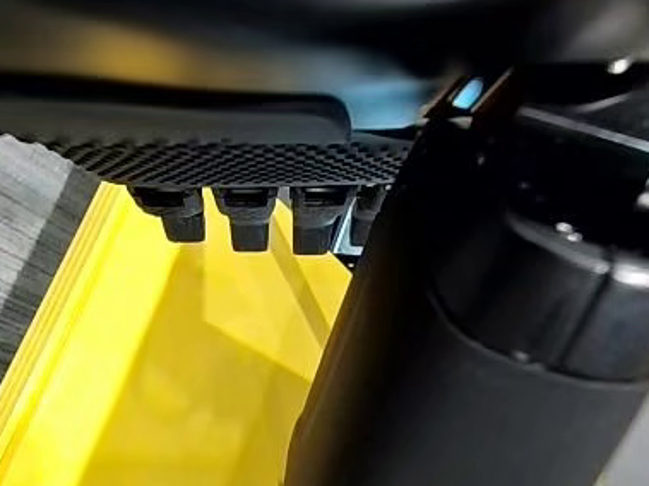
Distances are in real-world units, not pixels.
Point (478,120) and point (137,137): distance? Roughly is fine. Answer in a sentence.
I'd say 4 cm.
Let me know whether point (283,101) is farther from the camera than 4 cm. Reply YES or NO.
YES.
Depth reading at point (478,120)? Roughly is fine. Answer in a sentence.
I'd say 6 cm.
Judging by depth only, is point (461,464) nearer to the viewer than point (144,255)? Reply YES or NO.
YES.
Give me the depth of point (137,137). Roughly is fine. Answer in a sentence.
I'd say 7 cm.
